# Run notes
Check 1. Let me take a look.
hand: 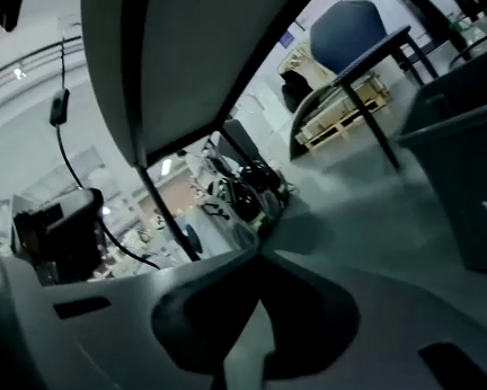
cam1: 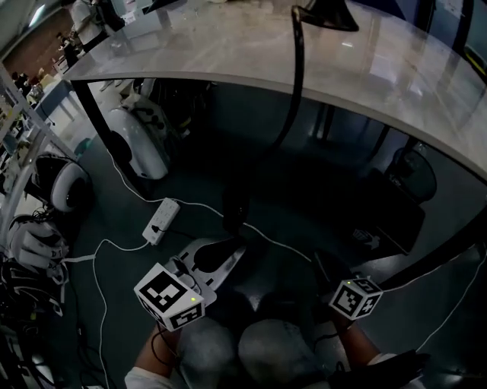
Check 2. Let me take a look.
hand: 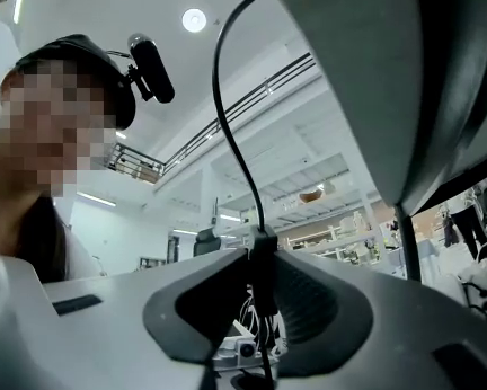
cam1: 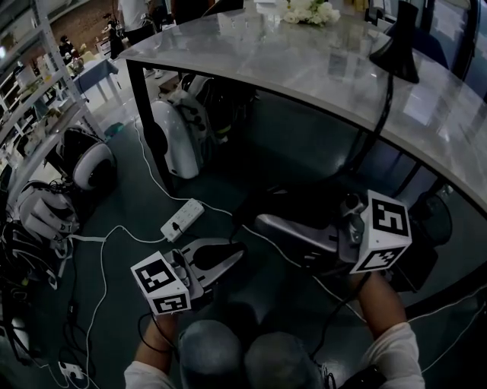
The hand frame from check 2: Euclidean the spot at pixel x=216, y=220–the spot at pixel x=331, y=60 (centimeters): 257
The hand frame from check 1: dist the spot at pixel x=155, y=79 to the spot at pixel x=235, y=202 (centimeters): 74
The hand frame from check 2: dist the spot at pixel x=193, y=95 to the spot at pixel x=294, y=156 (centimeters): 374
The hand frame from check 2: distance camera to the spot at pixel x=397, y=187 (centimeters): 28
